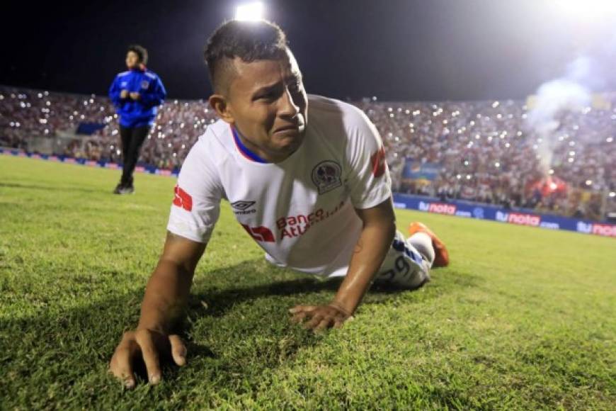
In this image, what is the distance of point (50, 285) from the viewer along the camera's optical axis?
2.33 m

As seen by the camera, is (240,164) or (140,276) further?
(140,276)

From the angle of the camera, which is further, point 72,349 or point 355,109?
point 355,109

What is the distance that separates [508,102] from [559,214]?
1267 cm

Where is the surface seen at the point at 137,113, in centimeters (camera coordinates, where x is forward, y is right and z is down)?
(741, -295, -160)

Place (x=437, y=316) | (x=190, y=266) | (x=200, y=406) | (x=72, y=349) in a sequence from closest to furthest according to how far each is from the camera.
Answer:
(x=200, y=406) → (x=72, y=349) → (x=190, y=266) → (x=437, y=316)

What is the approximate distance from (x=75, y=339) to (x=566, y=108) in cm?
3287

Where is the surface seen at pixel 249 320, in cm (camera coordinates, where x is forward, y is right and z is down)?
(209, -28, 56)

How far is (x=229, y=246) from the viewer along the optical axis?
4.36 m

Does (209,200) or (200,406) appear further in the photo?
(209,200)

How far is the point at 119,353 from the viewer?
1.48 m

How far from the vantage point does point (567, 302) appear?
3539 mm

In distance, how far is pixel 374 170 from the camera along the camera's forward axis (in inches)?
89.8

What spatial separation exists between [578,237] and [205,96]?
43976 millimetres

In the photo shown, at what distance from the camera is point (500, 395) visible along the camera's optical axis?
5.19 feet

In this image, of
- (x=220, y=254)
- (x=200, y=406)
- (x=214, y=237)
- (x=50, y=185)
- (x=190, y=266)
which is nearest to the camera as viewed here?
(x=200, y=406)

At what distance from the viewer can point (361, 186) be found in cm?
230

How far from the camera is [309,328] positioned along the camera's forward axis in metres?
2.02

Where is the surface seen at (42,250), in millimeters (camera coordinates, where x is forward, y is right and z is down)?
(3104, -1918, 325)

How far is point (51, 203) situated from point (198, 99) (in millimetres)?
45962

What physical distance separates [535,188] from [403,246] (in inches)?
906

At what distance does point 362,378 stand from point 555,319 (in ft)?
6.47

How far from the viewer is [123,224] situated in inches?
187
